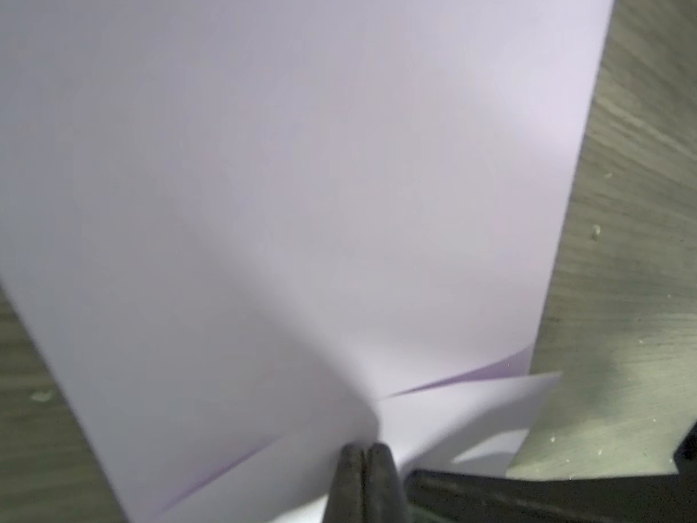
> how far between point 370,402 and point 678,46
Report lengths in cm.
roughly 11.1 cm
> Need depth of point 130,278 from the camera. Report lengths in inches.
It's roughly 2.3 in from the lens.
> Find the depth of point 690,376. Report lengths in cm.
Maybe 19.2 cm.
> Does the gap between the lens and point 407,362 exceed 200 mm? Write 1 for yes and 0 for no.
0
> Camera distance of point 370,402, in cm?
Roughly 9.2 cm from the viewpoint.
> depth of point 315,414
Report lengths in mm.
Close to 85 mm.
